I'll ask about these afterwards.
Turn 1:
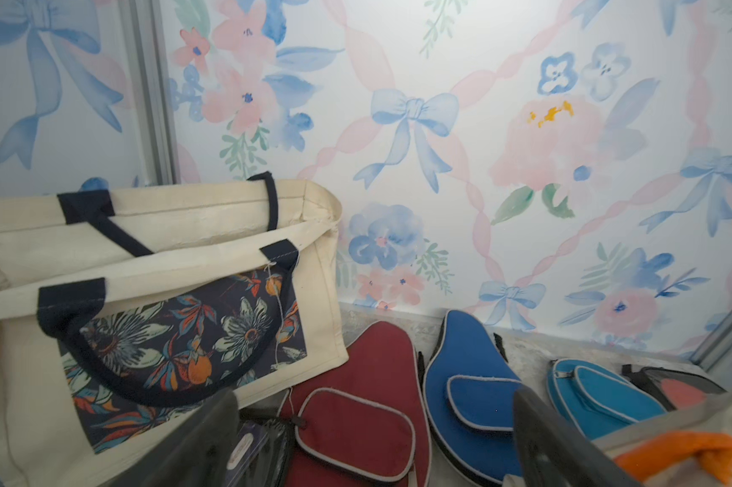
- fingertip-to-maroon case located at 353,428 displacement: left 2.7 cm, then down 25.8 cm, then forward 14.7 cm
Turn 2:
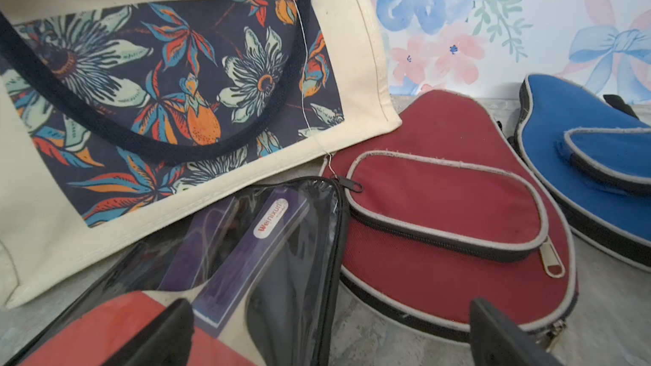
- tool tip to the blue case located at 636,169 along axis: 13.6 cm
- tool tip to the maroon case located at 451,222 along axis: 9.0 cm
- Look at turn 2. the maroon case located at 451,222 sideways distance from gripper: right 8.2 cm
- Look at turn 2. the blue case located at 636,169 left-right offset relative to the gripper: right 24.7 cm
